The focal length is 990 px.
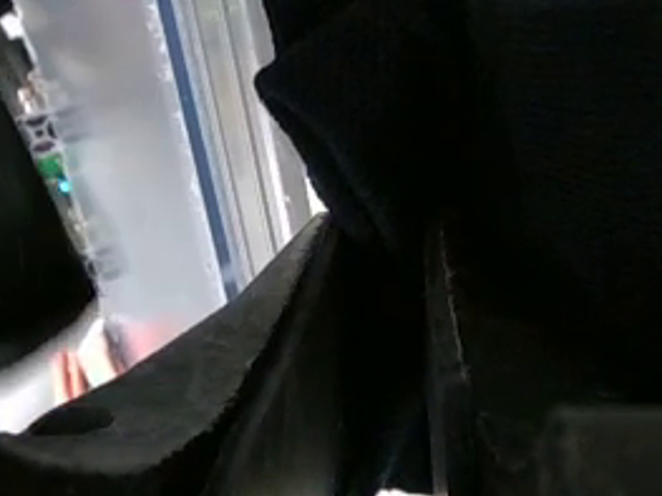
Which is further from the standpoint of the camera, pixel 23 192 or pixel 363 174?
pixel 363 174

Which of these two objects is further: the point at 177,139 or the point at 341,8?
the point at 177,139

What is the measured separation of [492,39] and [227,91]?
15.6 cm

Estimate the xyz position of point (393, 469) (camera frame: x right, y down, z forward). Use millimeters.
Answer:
(10, 33, 154)

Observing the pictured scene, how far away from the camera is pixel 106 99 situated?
0.442 meters

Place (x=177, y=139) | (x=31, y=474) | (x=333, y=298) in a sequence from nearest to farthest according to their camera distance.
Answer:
(x=31, y=474) < (x=333, y=298) < (x=177, y=139)

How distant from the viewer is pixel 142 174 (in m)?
0.422

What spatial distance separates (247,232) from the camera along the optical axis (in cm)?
29.7

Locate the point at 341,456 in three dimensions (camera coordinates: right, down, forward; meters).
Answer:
(0.002, 0.027, 0.135)

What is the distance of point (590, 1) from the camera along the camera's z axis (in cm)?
9.9

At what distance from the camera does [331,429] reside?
12.1cm

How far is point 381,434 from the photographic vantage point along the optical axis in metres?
0.148

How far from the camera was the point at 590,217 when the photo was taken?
0.360 ft

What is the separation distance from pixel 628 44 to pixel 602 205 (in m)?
0.020

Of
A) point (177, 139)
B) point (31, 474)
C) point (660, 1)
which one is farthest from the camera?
point (177, 139)

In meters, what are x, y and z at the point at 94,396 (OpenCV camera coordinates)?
(-0.020, 0.012, 0.087)

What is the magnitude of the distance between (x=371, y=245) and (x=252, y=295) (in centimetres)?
3.0

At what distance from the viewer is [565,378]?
8.7cm

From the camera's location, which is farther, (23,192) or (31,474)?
(23,192)

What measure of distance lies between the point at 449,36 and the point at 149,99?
0.773 ft

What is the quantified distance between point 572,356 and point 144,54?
26.7 centimetres

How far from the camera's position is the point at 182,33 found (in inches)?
11.16

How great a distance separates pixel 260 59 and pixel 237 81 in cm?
2.4
